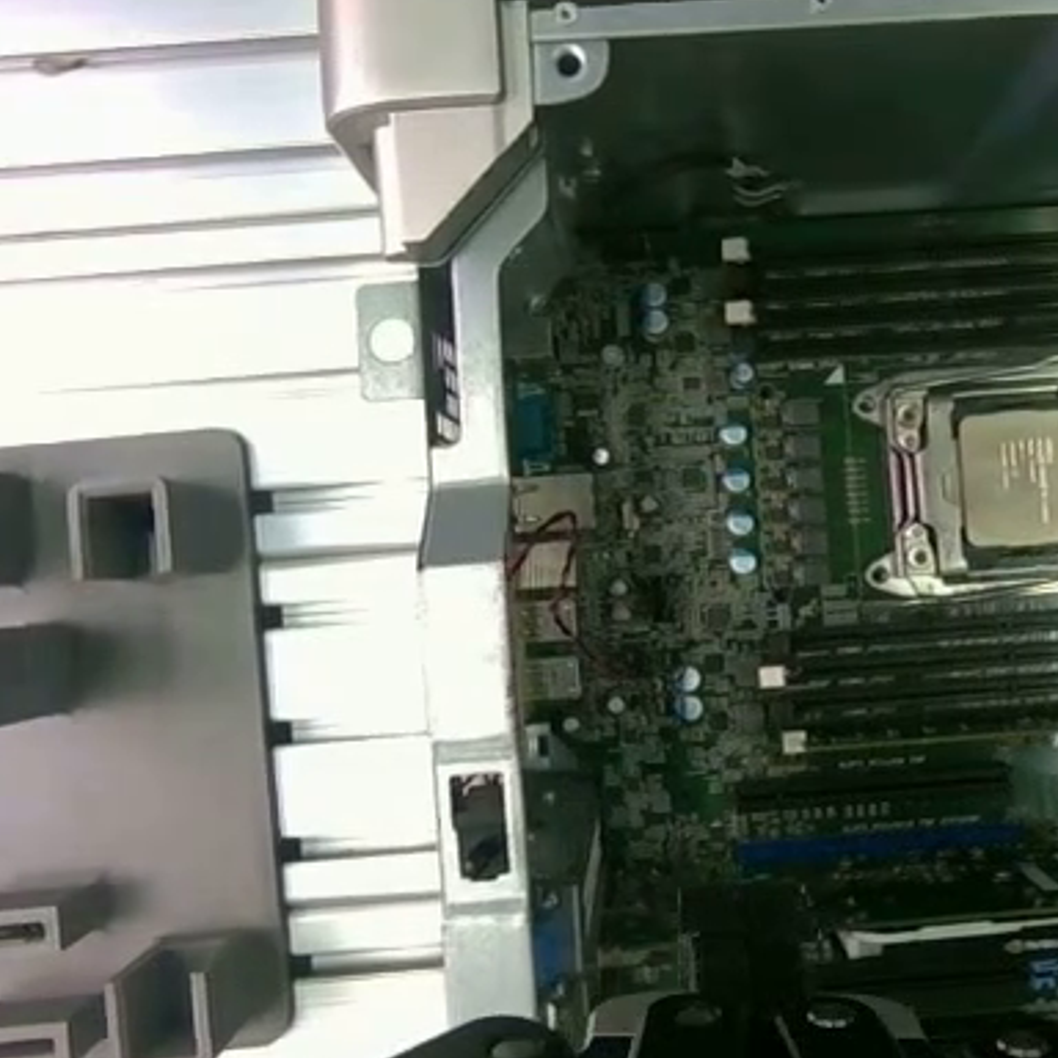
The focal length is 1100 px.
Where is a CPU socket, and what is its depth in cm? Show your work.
Position in the image: (1012, 461)
Opposite edges: (1002, 366), (1023, 591)
Size in the image = √((1023 - 1002)² + (591 - 366)²) = 226 px
Physical size ≈ 7.4 cm
Depth = focal length × physical size / size in the image = 1100 × 7.4 / 226 = 36.0 cm
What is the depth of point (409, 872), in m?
0.37
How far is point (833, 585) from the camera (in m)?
0.36
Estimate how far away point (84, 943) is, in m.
0.36
